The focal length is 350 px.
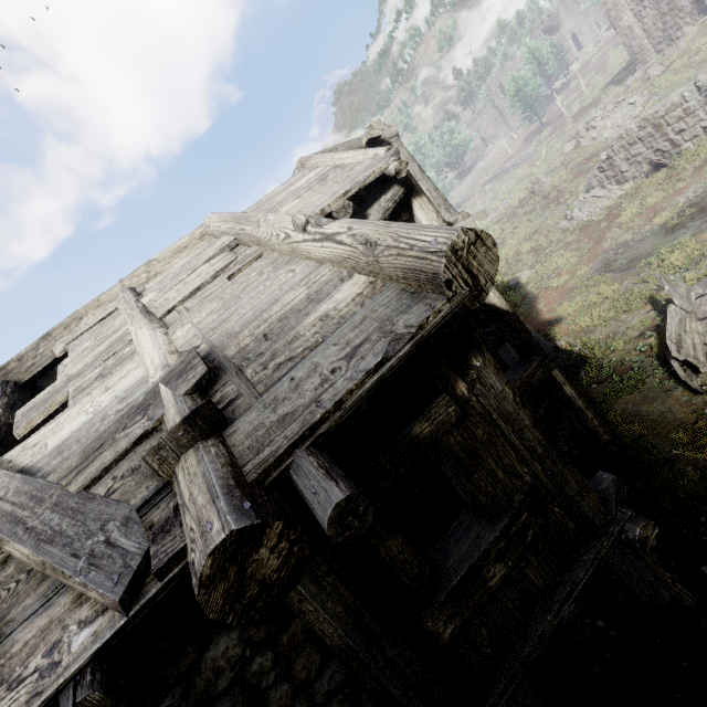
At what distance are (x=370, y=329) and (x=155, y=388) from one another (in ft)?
6.74

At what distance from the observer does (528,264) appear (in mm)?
19969

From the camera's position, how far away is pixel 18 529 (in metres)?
2.44

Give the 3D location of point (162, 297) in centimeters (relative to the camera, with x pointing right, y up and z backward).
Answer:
(-279, 82, -517)

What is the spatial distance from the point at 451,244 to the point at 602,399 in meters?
8.34

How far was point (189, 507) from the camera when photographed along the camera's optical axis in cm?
189

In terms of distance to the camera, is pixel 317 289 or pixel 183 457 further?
pixel 317 289

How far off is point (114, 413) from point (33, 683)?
6.94 feet

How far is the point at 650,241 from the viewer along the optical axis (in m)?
12.6

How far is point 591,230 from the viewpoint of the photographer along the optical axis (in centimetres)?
1727

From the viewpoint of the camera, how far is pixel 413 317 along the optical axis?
7.77 feet

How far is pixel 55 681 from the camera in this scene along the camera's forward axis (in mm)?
1662

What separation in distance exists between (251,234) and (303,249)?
1579mm

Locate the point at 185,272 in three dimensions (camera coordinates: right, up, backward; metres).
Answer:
(-2.63, 1.27, -5.52)

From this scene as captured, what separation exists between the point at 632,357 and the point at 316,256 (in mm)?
8918

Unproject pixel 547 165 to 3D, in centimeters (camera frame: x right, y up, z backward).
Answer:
(1757, 1707, -3203)

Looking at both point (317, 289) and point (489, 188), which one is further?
point (489, 188)

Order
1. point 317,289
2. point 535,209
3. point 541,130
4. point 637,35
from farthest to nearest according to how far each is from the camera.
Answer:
point 541,130, point 637,35, point 535,209, point 317,289

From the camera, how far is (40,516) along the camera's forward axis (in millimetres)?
2496

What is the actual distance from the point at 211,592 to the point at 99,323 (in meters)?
5.77

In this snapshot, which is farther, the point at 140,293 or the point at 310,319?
the point at 140,293

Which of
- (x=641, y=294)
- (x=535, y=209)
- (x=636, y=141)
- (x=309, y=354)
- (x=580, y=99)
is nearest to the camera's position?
(x=309, y=354)

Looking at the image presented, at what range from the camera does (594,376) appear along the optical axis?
378 inches
